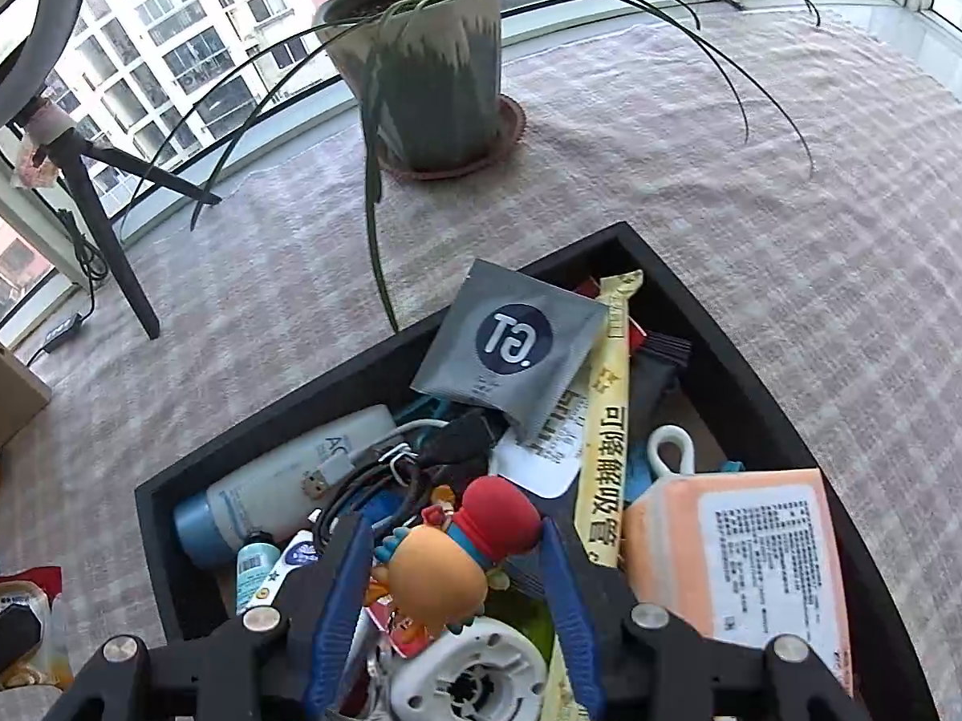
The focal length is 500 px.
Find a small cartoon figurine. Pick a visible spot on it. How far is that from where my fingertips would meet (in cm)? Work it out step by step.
Where the fingertips would meet: pixel (459, 531), depth ≈ 12.9 cm
Small cartoon figurine: pixel (454, 568), depth ≈ 10.5 cm
Forward = object depth - fingertip depth = 10.5 - 12.9 = -2.4 cm
Right of the fingertips ≈ -0.1 cm
Down from the fingertips ≈ 0.2 cm
Distance = √(forward² + right² + down²) = √((-2.4)² + (-0.1)² + 0.2²) = 2.4 cm
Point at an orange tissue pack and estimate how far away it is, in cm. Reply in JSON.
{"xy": [751, 568], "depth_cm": 13.5}
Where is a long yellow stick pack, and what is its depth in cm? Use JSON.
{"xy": [602, 439], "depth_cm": 19.1}
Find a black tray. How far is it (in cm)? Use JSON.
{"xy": [735, 359], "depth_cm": 20.0}
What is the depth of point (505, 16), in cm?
44.3
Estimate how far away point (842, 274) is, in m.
0.254
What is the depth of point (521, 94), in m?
0.386
